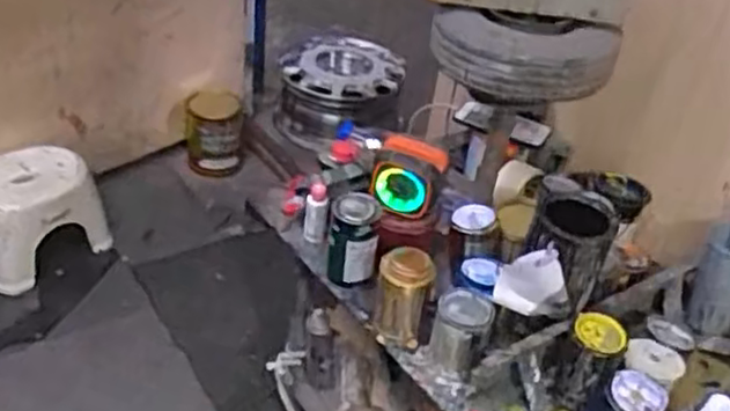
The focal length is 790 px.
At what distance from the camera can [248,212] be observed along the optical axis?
7.274 ft

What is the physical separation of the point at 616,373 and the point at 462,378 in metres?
0.199

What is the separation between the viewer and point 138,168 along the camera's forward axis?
229.9cm

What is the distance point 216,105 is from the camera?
2.395 metres

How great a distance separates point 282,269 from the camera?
203.8 cm

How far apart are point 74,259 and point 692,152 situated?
1.418 metres

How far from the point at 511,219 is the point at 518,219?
0.011 meters

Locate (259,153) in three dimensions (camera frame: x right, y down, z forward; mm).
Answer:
(-332, -163, 2507)

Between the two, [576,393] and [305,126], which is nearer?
[576,393]

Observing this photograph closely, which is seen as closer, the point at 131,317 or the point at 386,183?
the point at 386,183

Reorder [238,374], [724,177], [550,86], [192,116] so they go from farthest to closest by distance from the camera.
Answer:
[192,116] → [238,374] → [724,177] → [550,86]

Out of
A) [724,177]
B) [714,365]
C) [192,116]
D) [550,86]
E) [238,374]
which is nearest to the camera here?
[550,86]

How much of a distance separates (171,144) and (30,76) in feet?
1.580

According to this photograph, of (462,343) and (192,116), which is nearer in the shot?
(462,343)

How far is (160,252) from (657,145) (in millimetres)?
1268

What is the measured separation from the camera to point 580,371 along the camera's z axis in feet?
3.315

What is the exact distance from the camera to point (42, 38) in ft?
6.210

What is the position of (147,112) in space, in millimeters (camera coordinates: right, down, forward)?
(-613, -260, 2244)

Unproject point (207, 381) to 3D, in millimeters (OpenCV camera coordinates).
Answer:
(-344, 385, 1719)

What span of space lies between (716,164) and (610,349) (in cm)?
46.0

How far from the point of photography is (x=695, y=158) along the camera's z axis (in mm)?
1315

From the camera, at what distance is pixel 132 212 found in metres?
2.150

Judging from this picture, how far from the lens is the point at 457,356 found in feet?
3.476
